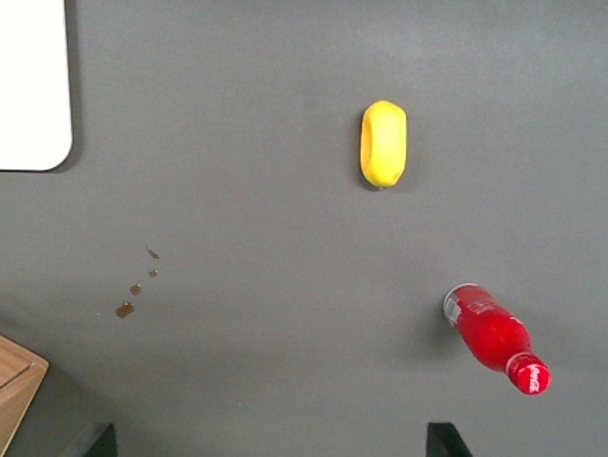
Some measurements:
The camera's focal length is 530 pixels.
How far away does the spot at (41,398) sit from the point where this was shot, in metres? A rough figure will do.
0.59 m
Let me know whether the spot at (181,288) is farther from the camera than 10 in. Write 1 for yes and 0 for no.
1
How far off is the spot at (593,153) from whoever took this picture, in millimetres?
554 mm
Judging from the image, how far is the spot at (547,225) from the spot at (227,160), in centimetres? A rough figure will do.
35 cm
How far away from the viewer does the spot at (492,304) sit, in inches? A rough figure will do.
20 in
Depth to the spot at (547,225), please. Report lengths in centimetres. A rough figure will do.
56 cm
